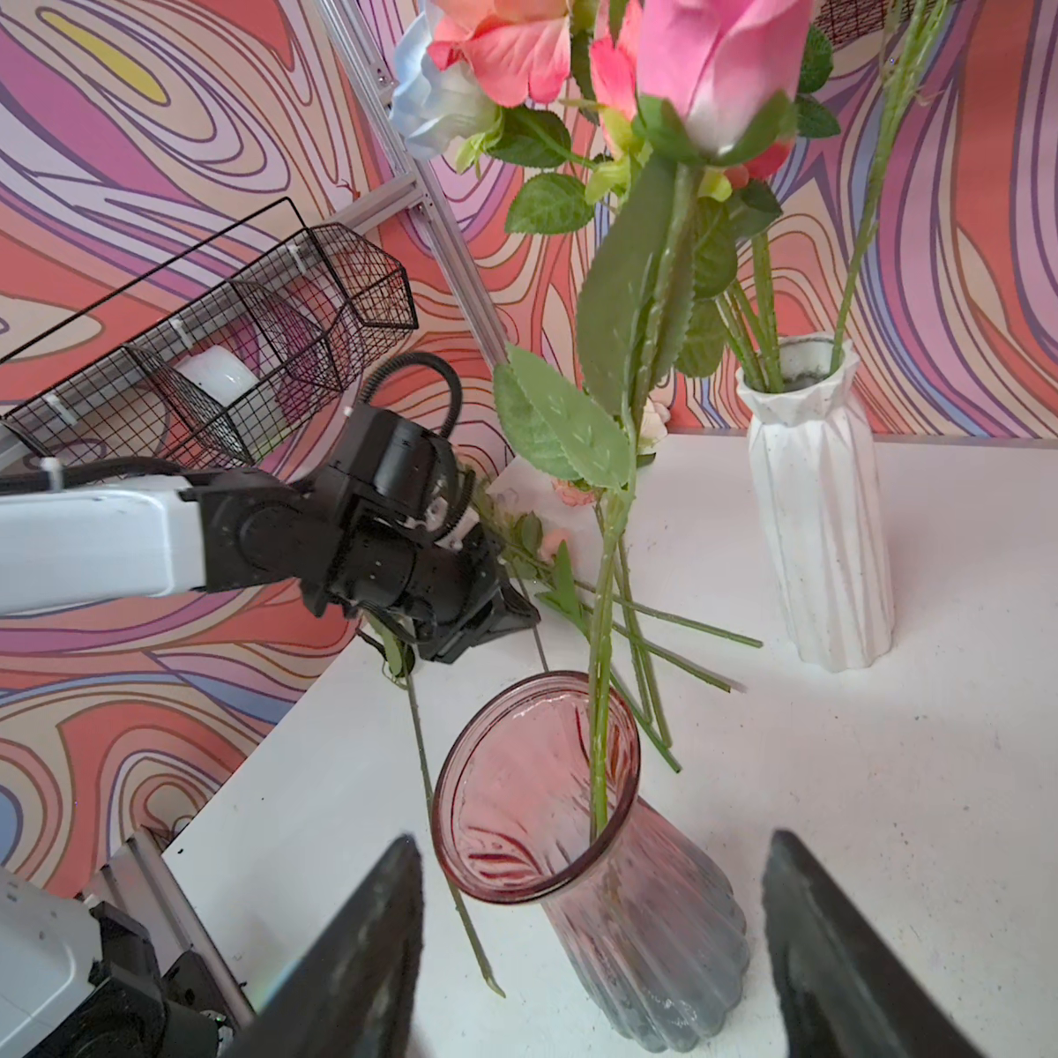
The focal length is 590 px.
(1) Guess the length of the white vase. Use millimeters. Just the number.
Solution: 241
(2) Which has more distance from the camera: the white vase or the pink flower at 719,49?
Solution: white vase
